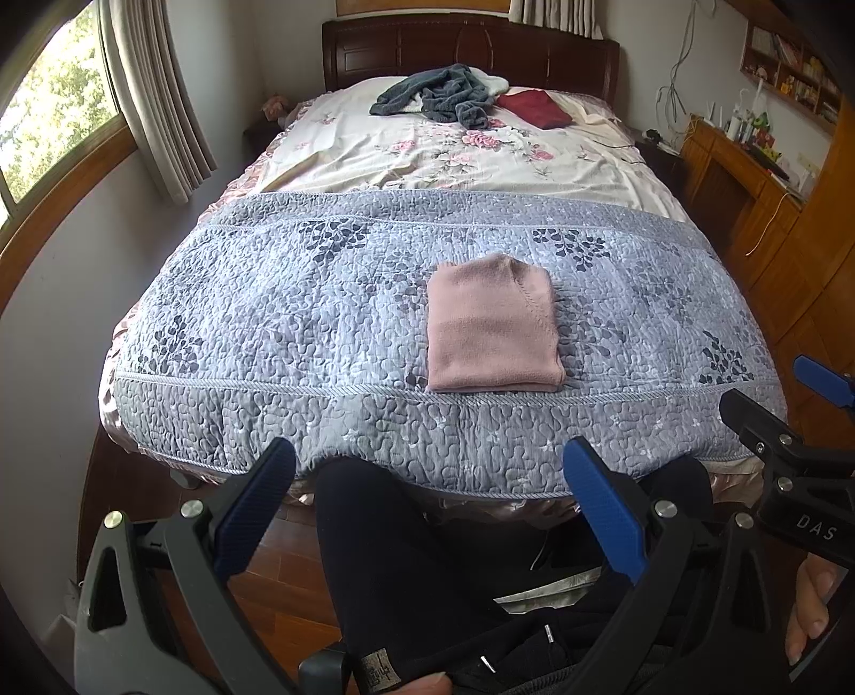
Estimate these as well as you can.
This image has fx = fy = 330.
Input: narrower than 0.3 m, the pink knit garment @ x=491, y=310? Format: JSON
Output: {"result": true}
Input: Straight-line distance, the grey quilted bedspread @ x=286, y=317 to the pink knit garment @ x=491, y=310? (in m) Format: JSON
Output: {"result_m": 0.383}
